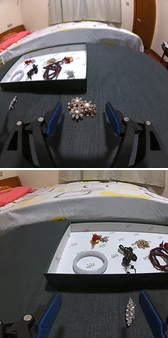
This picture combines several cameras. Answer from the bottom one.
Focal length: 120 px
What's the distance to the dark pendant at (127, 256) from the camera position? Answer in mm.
226 mm.
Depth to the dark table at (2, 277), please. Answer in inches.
Roughly 9 in.
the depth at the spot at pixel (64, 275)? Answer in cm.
Roughly 18 cm from the viewpoint.
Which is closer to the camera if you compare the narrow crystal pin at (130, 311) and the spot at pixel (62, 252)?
The narrow crystal pin at (130, 311) sits closer.
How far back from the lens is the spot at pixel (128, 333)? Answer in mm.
124 mm.
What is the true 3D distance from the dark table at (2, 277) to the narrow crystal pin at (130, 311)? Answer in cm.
Best guess: 28 cm.
